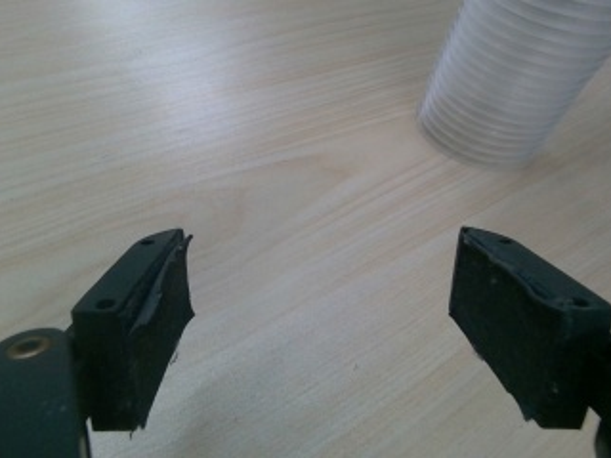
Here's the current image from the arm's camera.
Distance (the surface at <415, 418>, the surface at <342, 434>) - 0.026 m
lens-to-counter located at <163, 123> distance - 0.214 m
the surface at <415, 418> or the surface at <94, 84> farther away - the surface at <94, 84>
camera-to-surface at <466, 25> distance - 0.195 m
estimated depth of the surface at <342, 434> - 0.136 m
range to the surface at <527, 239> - 0.202 m
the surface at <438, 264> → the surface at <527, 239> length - 0.052 m
